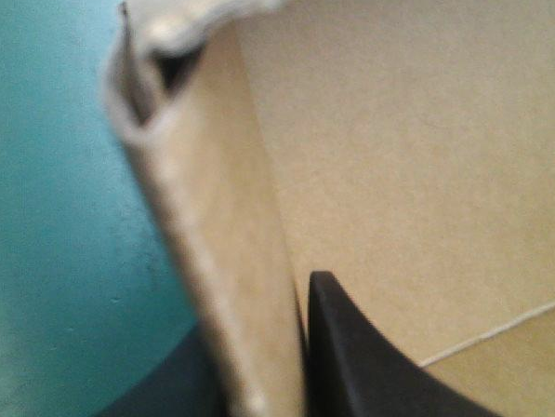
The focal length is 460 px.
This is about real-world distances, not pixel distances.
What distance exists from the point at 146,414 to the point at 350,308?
0.05m

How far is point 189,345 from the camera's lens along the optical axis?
85 millimetres

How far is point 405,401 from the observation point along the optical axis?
6.5 cm

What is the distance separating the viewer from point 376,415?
0.06m

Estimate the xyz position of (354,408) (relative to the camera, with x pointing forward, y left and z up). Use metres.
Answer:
(0.064, -0.010, -0.027)

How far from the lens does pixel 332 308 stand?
3.77 inches

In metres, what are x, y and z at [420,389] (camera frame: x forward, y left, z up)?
(0.069, -0.021, -0.026)

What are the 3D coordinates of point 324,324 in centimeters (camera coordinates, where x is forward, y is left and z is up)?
(9.1, -0.9, -2.3)

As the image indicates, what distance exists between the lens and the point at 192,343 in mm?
86

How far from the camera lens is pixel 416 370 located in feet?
0.24

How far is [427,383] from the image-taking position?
70 millimetres

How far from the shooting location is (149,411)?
6.5 cm

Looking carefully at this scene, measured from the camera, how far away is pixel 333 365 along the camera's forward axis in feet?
0.27

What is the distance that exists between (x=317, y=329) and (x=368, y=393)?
3.2cm
